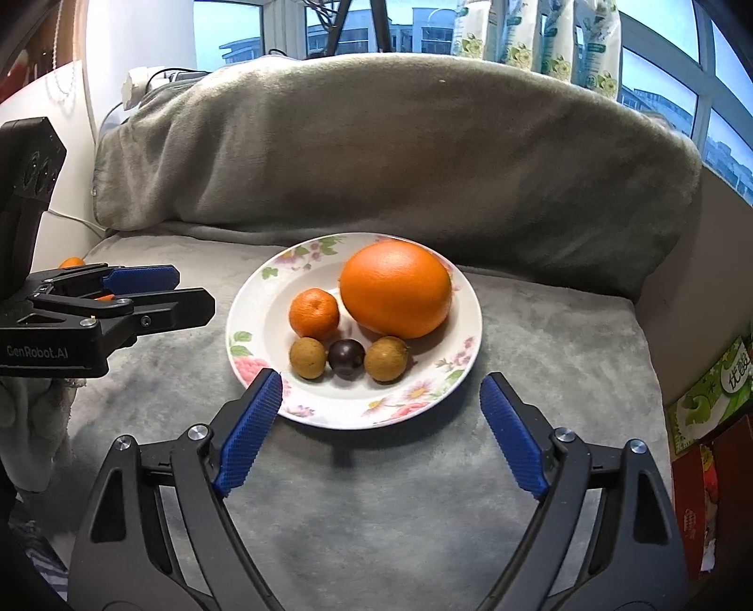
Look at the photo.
i wonder if the dark round fruit is wider than 0.01 meters
Write 1 for yes and 0 for no. -> 1
Can you estimate how wide the big orange actually is? -> About 0.076 meters, judging by the image.
What's the spatial distance between the mandarin at (314, 314) and the floral plate at (254, 301)? -> The distance is about 0.057 meters.
How much distance separates the camera from the mandarin? -> About 0.191 meters from the camera.
Which is at less depth: the floral plate or the dark round fruit? -> The dark round fruit is the nearer one.
